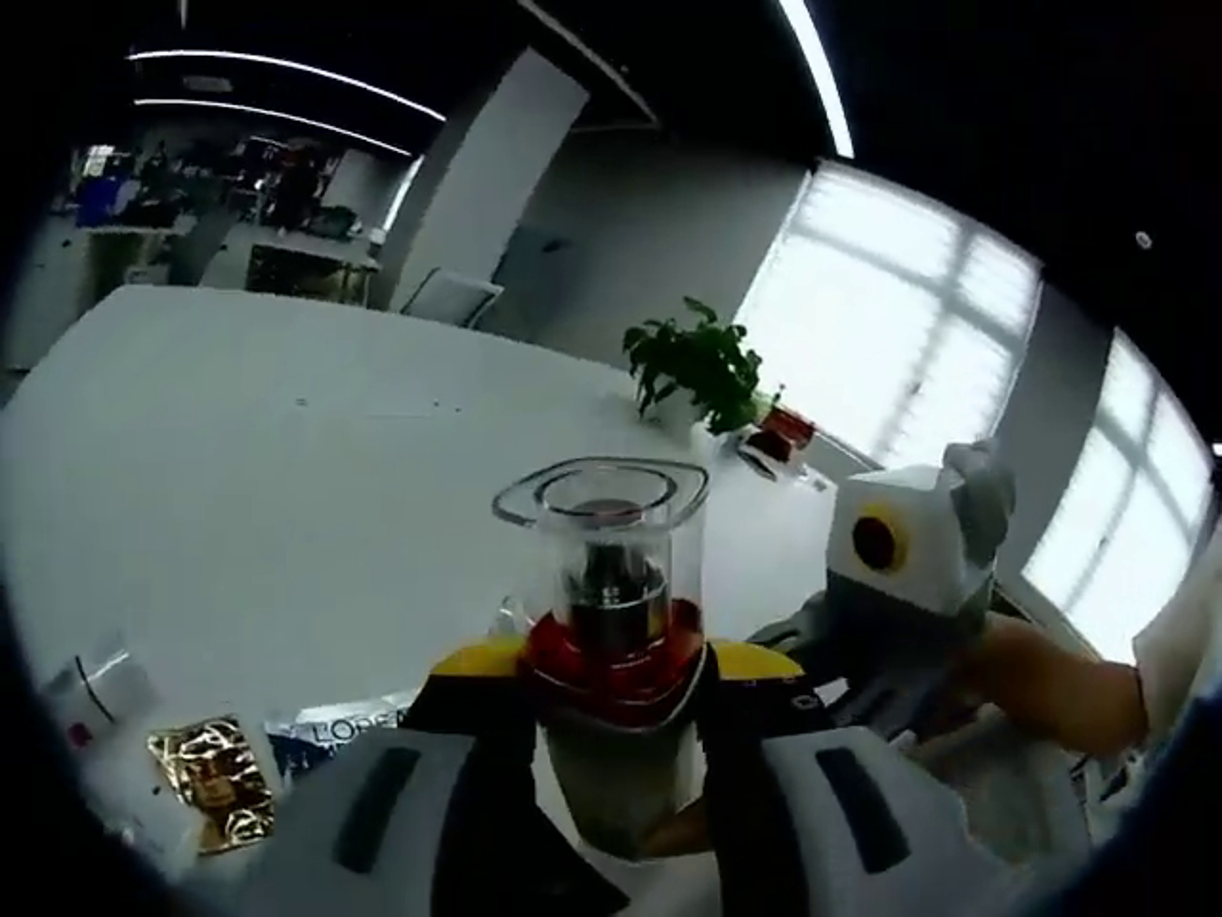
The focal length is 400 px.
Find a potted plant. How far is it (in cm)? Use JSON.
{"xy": [697, 373], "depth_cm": 90.7}
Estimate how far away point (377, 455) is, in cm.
35.1
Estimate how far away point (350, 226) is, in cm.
265.3
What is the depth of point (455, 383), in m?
0.639
